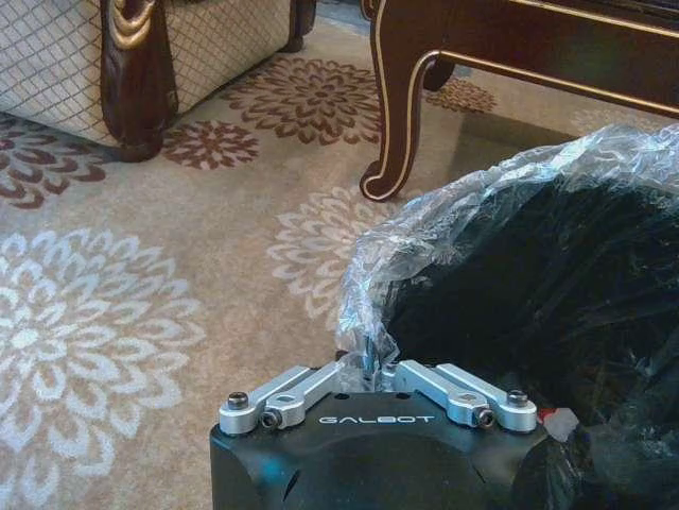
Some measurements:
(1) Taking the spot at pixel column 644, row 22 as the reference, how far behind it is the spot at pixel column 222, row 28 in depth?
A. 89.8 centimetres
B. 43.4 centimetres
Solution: B
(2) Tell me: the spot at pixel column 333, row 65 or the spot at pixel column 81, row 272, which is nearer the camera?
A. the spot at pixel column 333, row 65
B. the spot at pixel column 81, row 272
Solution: B
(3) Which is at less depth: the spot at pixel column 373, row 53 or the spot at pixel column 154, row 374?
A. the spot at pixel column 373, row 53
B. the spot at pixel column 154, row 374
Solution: B
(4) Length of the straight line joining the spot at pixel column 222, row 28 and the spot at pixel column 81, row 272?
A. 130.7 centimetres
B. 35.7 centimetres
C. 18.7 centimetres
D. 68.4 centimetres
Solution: D
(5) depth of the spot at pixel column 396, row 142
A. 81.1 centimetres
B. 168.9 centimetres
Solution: A
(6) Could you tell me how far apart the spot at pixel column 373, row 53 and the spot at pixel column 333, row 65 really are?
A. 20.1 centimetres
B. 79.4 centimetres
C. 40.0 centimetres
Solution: B
